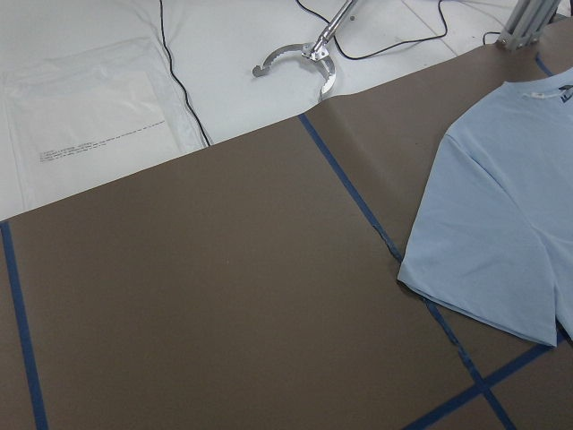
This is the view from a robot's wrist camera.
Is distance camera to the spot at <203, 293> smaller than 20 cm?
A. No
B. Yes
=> A
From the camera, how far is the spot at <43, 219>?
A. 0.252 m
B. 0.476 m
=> B
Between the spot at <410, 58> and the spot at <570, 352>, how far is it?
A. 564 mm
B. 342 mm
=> A
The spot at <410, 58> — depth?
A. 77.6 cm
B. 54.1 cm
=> A
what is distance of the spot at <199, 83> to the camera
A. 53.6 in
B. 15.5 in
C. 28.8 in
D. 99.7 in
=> C
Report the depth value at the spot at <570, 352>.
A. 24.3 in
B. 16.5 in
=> B
